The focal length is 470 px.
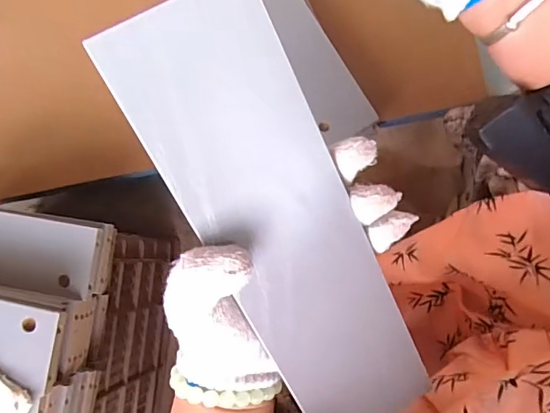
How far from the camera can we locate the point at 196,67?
224mm

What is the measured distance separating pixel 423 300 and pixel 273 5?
0.413 m

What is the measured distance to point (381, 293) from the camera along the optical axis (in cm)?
27.3

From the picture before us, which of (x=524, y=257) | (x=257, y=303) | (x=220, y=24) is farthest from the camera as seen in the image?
(x=524, y=257)

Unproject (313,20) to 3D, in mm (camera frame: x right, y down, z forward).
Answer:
(50, -237, 619)

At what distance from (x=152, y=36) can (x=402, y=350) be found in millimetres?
222

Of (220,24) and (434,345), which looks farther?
(434,345)

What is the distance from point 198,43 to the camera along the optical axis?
221mm

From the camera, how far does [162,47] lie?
216 millimetres

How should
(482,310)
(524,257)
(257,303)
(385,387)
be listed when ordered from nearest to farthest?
(257,303), (385,387), (524,257), (482,310)

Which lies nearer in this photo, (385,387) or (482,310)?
(385,387)

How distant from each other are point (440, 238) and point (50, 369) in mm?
394

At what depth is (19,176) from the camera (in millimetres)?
854

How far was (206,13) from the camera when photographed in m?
0.219

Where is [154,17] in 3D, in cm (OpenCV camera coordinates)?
(-5.2, -8.1, 21.1)

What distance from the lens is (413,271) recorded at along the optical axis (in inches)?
17.07

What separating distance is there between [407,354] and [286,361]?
7.9cm

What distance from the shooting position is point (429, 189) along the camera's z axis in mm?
787

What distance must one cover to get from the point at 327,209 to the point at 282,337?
77 millimetres

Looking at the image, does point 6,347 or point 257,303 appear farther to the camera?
point 6,347

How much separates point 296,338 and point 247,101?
5.25 inches

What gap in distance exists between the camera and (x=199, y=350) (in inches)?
10.11

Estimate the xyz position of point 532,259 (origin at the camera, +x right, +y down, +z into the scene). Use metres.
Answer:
(0.199, 0.041, 0.351)
